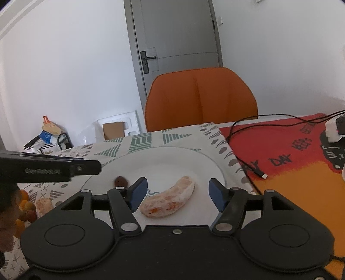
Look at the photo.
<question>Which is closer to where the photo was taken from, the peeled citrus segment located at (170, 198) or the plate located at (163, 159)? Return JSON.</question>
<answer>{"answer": "peeled citrus segment"}</answer>
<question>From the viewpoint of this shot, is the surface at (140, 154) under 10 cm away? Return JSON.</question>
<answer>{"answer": false}</answer>
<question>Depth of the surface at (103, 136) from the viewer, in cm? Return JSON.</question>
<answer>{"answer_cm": 163.2}</answer>
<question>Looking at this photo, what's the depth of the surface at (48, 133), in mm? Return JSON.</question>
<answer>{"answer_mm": 1437}</answer>
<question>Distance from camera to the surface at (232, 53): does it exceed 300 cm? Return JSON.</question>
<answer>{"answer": false}</answer>
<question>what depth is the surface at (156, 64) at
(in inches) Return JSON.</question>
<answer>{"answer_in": 57.0}</answer>
